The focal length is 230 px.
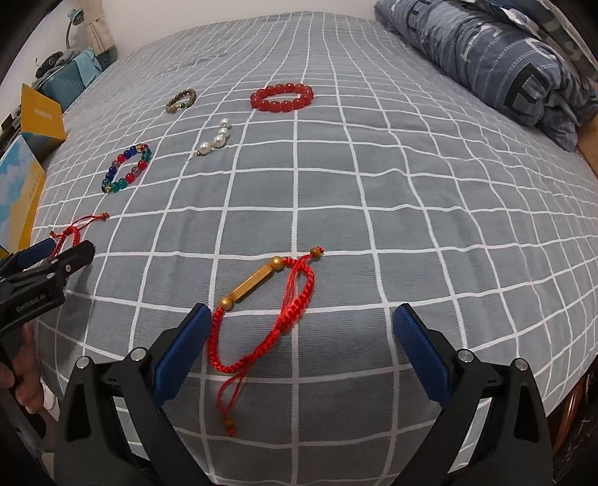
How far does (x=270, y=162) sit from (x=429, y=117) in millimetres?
209

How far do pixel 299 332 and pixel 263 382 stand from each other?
0.032 m

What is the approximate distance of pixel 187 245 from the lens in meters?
0.138

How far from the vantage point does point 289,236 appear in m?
0.145

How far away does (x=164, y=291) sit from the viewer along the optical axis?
120mm

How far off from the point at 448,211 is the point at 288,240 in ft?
0.421

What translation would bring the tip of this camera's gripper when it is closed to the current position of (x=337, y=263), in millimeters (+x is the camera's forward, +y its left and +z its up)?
(6, -18, 25)

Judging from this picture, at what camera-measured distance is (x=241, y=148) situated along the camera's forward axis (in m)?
0.187

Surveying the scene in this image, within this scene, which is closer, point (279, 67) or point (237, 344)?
point (237, 344)

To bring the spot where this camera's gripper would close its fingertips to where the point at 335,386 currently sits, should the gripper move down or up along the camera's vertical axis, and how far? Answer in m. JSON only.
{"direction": "down", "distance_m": 0.032}

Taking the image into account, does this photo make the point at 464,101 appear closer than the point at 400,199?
No

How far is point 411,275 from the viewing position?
13.1cm

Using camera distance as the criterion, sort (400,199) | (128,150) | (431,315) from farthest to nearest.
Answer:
1. (128,150)
2. (400,199)
3. (431,315)

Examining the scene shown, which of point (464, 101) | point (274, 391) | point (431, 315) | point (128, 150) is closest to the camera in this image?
point (274, 391)

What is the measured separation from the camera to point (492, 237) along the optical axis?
0.468 feet

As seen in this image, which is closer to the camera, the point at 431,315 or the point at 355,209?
the point at 431,315

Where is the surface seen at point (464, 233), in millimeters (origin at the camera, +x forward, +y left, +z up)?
(147, -123, 8)

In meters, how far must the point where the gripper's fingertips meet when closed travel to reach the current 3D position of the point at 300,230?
0.048

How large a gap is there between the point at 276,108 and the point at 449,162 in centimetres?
19.3

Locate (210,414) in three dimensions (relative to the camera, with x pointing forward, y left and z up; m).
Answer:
(0.086, 0.048, -0.087)

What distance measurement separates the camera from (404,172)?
0.177 m

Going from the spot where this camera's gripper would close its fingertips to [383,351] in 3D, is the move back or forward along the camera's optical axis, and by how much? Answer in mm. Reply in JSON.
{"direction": "back", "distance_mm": 26}

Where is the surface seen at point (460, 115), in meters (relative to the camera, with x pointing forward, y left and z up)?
(0.236, -0.222, 0.183)

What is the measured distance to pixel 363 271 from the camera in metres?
0.132

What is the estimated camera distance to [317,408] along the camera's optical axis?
89mm

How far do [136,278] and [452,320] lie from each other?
201 millimetres
